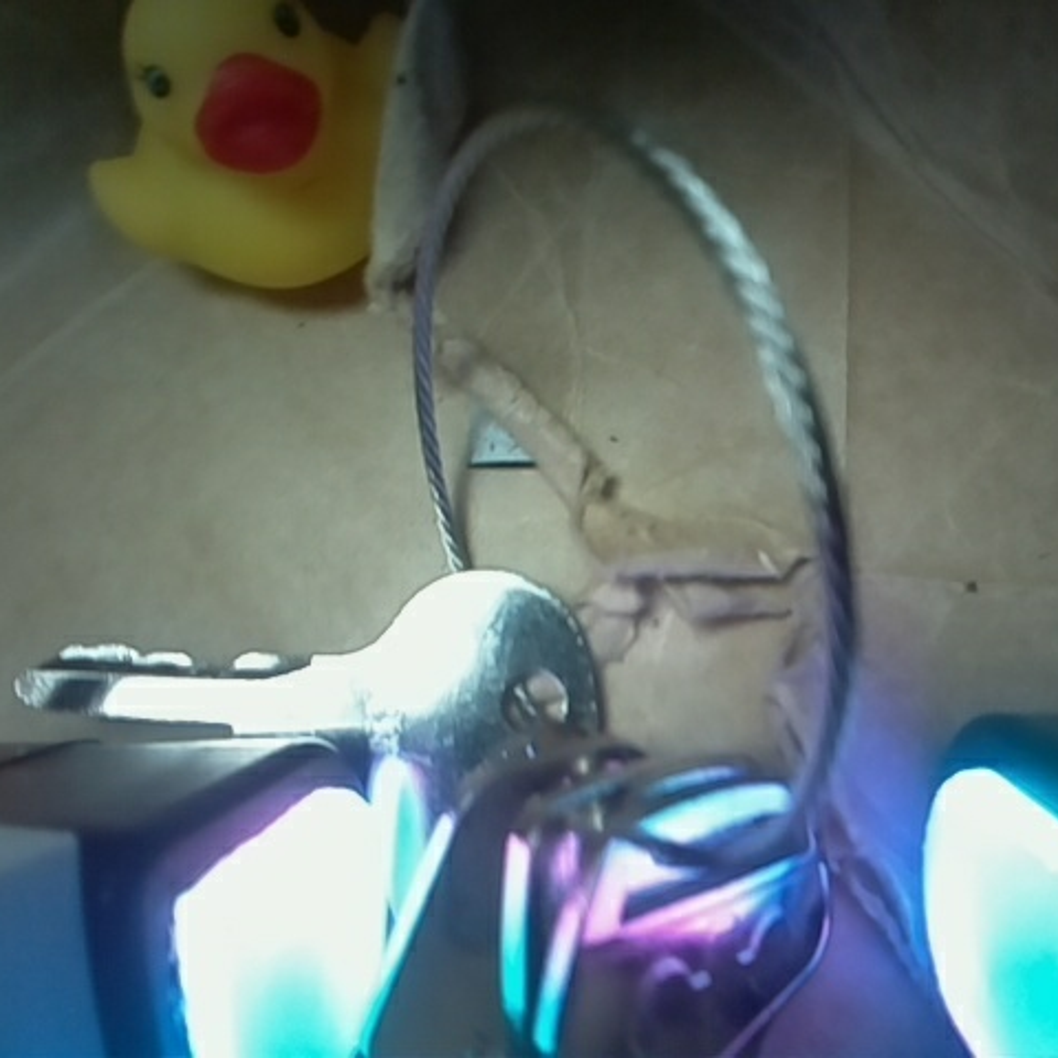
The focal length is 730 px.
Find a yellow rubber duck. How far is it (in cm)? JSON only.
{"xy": [245, 181], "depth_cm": 6.2}
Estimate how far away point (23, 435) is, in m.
0.07
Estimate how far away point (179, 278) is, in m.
0.08
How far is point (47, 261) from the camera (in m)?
0.08
